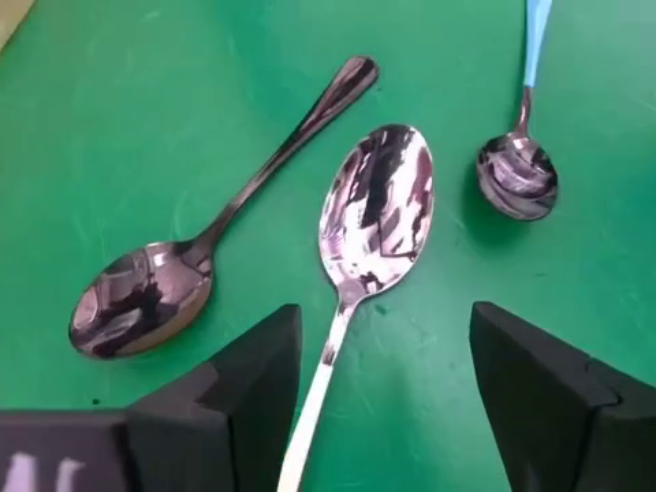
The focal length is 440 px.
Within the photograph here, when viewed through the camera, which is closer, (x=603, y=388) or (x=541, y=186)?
(x=603, y=388)

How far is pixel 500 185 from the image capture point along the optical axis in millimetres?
173

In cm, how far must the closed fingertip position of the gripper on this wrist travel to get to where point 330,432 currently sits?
6.8

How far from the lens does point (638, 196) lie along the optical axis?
0.191 m

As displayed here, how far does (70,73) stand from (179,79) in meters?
0.053

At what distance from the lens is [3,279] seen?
17.7cm

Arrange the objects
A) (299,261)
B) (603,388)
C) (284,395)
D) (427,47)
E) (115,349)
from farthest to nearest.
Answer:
(427,47) → (299,261) → (115,349) → (284,395) → (603,388)

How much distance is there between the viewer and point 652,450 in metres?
0.051

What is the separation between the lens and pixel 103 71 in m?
0.214

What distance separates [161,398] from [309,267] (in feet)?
0.388

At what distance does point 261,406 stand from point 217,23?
0.691 ft

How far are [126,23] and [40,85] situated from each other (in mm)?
52

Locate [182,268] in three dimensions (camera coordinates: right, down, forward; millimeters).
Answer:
(-53, 8, 163)

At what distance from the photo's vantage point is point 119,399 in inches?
6.29

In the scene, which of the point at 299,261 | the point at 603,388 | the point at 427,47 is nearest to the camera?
the point at 603,388

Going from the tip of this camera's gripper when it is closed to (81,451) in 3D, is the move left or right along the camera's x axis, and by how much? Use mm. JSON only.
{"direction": "left", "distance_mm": 33}

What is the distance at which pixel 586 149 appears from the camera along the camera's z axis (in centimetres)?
20.0

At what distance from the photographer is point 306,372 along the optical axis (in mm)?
164

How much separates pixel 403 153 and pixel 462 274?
5.5 centimetres

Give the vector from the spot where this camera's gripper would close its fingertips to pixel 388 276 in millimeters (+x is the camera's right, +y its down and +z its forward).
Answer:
(10, -8, 52)

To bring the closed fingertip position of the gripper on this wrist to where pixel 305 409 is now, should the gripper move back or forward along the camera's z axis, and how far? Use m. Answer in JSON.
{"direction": "forward", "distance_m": 0.045}

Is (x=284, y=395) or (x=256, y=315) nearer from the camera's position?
(x=284, y=395)

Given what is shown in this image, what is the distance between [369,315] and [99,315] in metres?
0.097

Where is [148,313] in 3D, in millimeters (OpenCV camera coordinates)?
(-62, 23, 153)

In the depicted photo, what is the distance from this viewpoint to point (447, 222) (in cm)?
18.6

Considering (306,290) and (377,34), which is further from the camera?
(377,34)

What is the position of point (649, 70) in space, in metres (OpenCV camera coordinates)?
(0.161, -0.088, 0.217)
